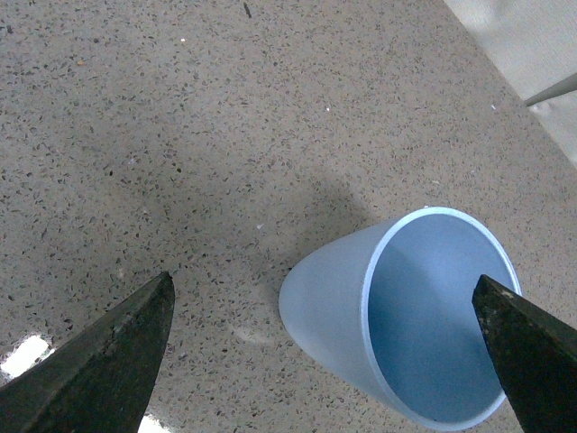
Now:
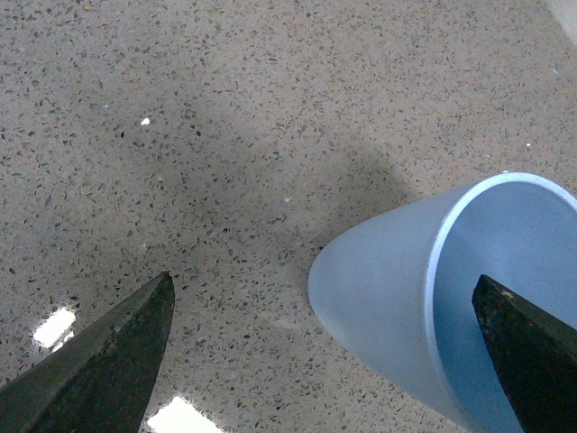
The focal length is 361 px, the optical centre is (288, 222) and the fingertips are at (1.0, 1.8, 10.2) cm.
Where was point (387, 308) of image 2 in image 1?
[338, 322]
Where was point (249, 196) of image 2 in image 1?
[225, 224]
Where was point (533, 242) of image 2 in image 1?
[462, 262]
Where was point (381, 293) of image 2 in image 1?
[334, 309]
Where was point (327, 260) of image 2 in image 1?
[295, 279]
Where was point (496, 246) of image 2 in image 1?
[434, 263]
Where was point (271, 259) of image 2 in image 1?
[246, 280]
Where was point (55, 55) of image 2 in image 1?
[51, 105]
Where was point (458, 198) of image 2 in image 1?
[388, 228]
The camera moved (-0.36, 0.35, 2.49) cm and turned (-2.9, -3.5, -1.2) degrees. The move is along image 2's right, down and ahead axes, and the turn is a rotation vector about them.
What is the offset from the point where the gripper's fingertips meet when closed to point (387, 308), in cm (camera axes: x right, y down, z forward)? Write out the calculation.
Same point in image 1: (338, 322)
Lens distortion: small
With the camera's turn undone = (338, 322) rotated by (2.9, 3.5, 1.2) degrees = (358, 305)
Shift in x = 358 − 387 = -29 px
Pixels from centre = 358 − 288 = 70 px
Depth = (focal length × move right − pixels from centre × move ahead) ÷ shift = (361 × (-0.36) − 70 × 2.49) ÷ (-29) = (-129.96 − 174.3) ÷ (-29) = -304.26 ÷ (-29) = 10.5 cm
Right of the camera = (x − centre x) × depth ÷ focal length = (387 − 288) × 10.5 ÷ 361 = 2.9 cm
Down from the camera = (y − centre y) × depth ÷ focal length = (308 − 222) × 10.5 ÷ 361 = 2.5 cm
Offset = (right, down, depth) − fingertips = (2.9, 2.5, 10.5) − (1.0, 1.8, 10.2) = (1.9, 0.7, 0.3) cm
Between the fingers? yes
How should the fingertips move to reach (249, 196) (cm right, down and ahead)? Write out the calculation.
Same point in image 1: (225, 224)
Lens distortion: small
With the camera's turn undone = (225, 224) rotated by (2.9, 3.5, 1.2) degrees = (248, 205)
Shift in y = 205 − 196 = 9 px, too small to triangulate
Estimated depth ≈ 18.2 cm
Right of the camera = (x − centre x) × depth ÷ focal length = (249 − 288) × 18.2 ÷ 361 = -2.0 cm
Down from the camera = (y − centre y) × depth ÷ focal length = (196 − 222) × 18.2 ÷ 361 = -1.3 cm
Offset = (right, down, depth) − fingertips = (-2.0, -1.3, 18.2) − (1.0, 1.8, 10.2) = (-3.0, -3.1, 8.0) cm
Between the fingers? no
